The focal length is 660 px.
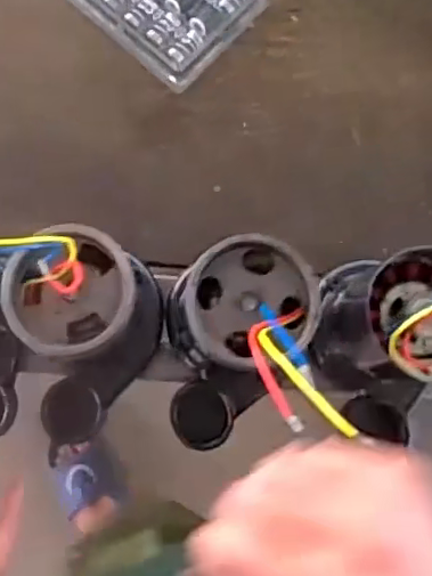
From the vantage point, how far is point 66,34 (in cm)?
67.2

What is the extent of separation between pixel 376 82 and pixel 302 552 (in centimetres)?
51.5

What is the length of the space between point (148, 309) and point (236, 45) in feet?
0.96

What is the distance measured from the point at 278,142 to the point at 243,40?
4.68 inches

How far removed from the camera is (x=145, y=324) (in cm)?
61.8

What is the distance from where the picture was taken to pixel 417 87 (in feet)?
2.25

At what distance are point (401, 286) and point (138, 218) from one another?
257mm

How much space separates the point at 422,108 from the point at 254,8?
0.672 feet

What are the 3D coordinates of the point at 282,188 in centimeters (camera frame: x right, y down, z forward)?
(6.6, -10.2, 66.5)

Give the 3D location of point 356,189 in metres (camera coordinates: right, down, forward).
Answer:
(0.140, -0.102, 0.678)

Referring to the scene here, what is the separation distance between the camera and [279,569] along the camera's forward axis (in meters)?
0.30

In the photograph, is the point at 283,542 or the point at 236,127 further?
the point at 236,127

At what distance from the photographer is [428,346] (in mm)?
518

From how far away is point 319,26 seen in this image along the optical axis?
681mm

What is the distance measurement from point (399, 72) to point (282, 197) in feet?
0.61

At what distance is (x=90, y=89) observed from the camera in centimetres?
66.9

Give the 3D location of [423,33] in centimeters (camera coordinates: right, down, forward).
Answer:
(22.1, -27.3, 69.6)

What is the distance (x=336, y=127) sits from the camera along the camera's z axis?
677 millimetres

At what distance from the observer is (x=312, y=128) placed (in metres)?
0.67
